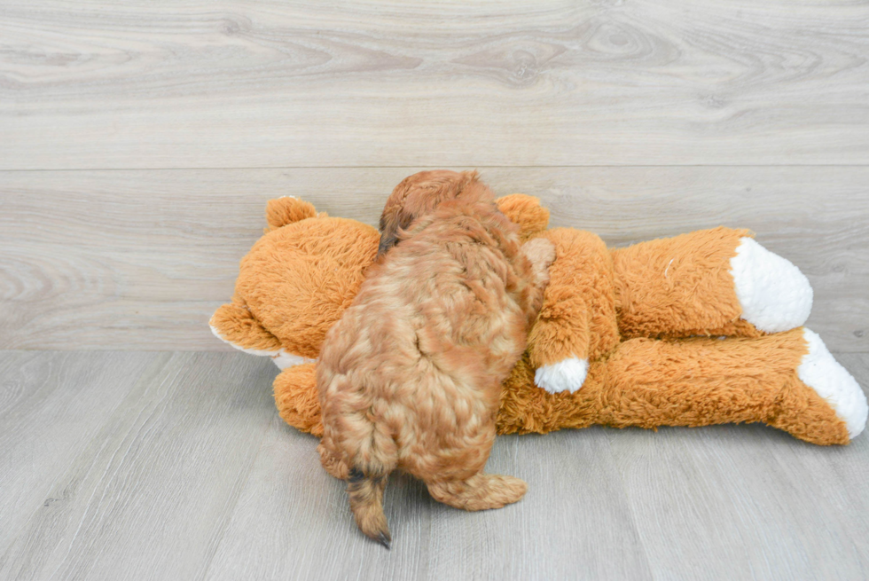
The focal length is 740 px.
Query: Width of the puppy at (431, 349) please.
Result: 11.9 centimeters
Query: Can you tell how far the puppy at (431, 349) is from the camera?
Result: 46.8 centimeters
